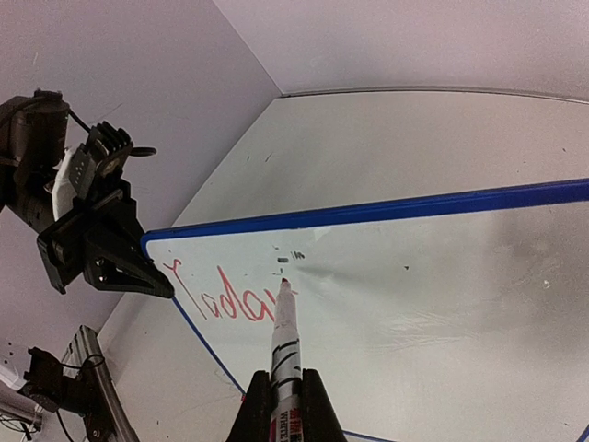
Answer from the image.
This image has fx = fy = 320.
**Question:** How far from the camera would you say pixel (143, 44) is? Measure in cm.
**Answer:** 53.5 cm

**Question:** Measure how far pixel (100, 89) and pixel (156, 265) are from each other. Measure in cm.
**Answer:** 48.8 cm

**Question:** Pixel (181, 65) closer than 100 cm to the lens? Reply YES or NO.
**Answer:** YES

